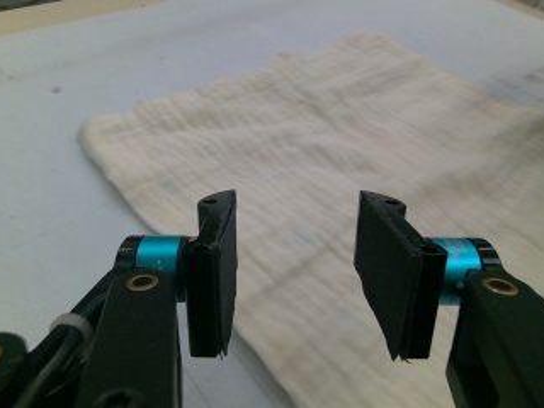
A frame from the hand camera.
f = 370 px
the cloth near <378, 119> or the spot at <249, 283> farther away: the cloth near <378, 119>
the spot at <422, 148> depth estimate: 25.9cm
the spot at <186, 153> camera depth: 22.5cm
estimated depth of the spot at <218, 317>: 7.6cm
depth of the spot at <536, 50>: 39.7cm
the spot at <204, 322> camera range: 7.6cm
depth of the spot at <478, 371>: 7.1cm
line length the cloth near <378, 119> to the spot at <478, 371>: 22.9cm
